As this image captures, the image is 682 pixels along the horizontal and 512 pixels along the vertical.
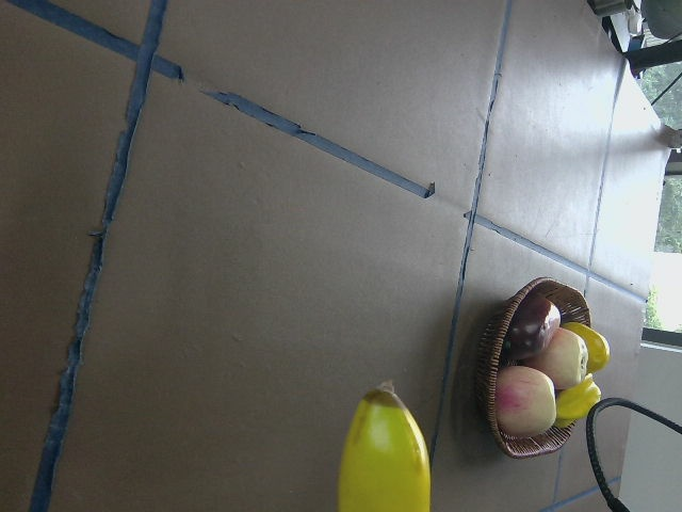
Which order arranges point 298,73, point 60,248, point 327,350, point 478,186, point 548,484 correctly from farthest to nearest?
1. point 548,484
2. point 478,186
3. point 327,350
4. point 298,73
5. point 60,248

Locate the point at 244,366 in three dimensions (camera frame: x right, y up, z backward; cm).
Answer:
(-7.1, -7.9, -36.4)

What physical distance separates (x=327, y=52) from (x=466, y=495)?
52.8 cm

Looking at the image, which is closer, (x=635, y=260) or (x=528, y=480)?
(x=528, y=480)

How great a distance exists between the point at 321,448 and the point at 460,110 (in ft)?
1.227

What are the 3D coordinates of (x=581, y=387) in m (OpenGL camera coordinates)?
(0.329, -0.177, -0.680)

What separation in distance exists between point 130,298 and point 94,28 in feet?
0.510

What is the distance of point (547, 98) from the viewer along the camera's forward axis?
68.8 cm

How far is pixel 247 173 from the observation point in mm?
355

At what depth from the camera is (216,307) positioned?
345mm

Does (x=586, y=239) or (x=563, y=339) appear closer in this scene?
(x=563, y=339)

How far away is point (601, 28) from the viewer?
2.674 feet

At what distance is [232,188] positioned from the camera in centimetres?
34.7

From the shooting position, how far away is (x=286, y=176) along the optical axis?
37.9cm

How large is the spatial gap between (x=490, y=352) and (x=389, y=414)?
408 mm

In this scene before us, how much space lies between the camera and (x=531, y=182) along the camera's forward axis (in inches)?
26.46

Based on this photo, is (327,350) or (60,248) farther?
(327,350)

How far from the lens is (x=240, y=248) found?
13.97 inches

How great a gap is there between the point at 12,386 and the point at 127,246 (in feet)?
0.312

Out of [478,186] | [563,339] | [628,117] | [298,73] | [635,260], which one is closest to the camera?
[298,73]

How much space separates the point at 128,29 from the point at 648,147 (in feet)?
3.584

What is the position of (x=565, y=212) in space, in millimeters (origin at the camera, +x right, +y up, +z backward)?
(344, 71, -762)

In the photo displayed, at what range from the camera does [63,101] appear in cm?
26.9
